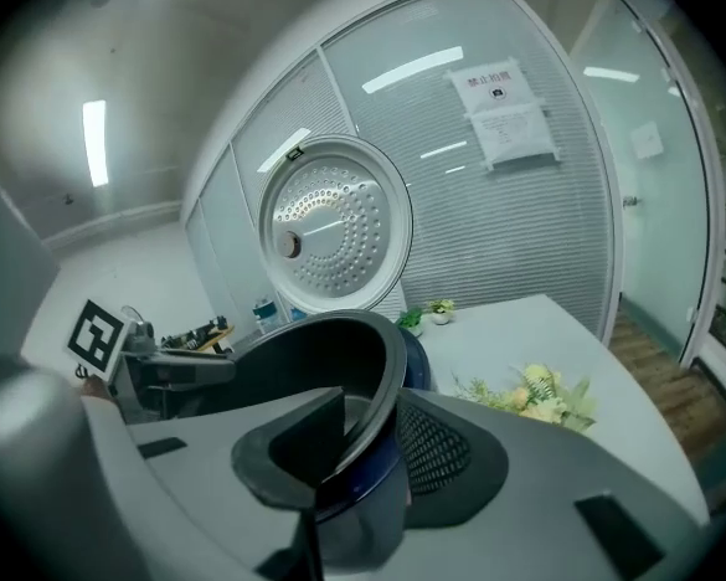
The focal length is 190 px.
Distance of the surface at (380, 140) from the lens? -> From where the picture was taken, the surface at (380, 140) is about 75.5 centimetres away.
What's the depth to the surface at (524, 329)? -> The depth of the surface at (524, 329) is 38.9 centimetres.
Does the gap between the lens and the surface at (338, 251) exceed 10 centimetres? (yes/no) -> Yes.
Next, the distance between the surface at (338, 251) and the surface at (469, 216). -> The Euclidean distance from the surface at (338, 251) to the surface at (469, 216) measures 72.0 centimetres.
How much distance separates the camera from the surface at (431, 293)? -> The estimated depth of the surface at (431, 293) from the camera is 91.9 centimetres.
Is the surface at (469, 216) at a shallower depth than the surface at (478, 355)? (yes/no) -> No.
